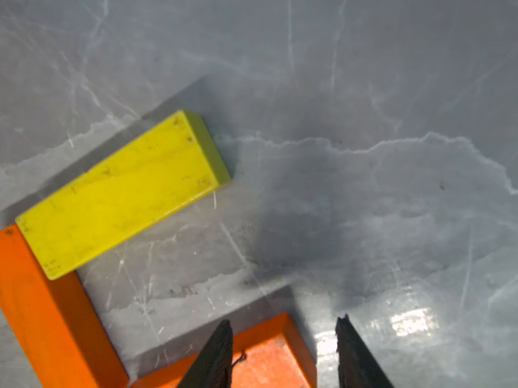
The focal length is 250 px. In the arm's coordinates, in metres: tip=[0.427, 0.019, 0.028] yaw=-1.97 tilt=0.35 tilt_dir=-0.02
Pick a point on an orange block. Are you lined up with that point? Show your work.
Orange block: pixel (48, 310)
Spot straight below the gripper: (289, 324)
Gap right in the picture ≈ -0.109 m
Gap up in the picture ≈ -0.001 m
Picture right, in the arm's axes = (cos(yaw), sin(yaw)) = (cos(-1.97), sin(-1.97)) = (-0.389, -0.921)
Picture up, in the arm's axes = (-sin(yaw), cos(yaw)) = (0.921, -0.389)
Move = gap right × picture right + gap up × picture up = -0.109 × (-0.389, -0.921) + (-0.001) × (0.921, -0.389) = (0.041, 0.101) m
Target = tip + move = (0.427, 0.019) + (0.041, 0.101) = (0.468, 0.120) m
Length of the move = √(0.041² + 0.101²) = 0.109 m
Lined up (within 0.02 m)? 0.109 ≥ 0.02, so no
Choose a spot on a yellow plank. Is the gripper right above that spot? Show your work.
Yellow plank: pixel (167, 169)
Spot straight below the gripper: (289, 324)
Gap right in the picture ≈ -0.045 m
Gap up in the picture ≈ 0.059 m
Picture right, in the arm's axes = (cos(yaw), sin(yaw)) = (cos(-1.97), sin(-1.97)) = (-0.389, -0.921)
Picture up, in the arm's axes = (-sin(yaw), cos(yaw)) = (0.921, -0.389)
Move = gap right × picture right + gap up × picture up = -0.045 × (-0.389, -0.921) + 0.059 × (0.921, -0.389) = (0.072, 0.018) m
Target = tip + move = (0.427, 0.019) + (0.072, 0.018) = (0.499, 0.037) m
Length of the move = √(0.072² + 0.018²) = 0.074 m
Lined up (within 0.02 m)? 0.074 ≥ 0.02, so no
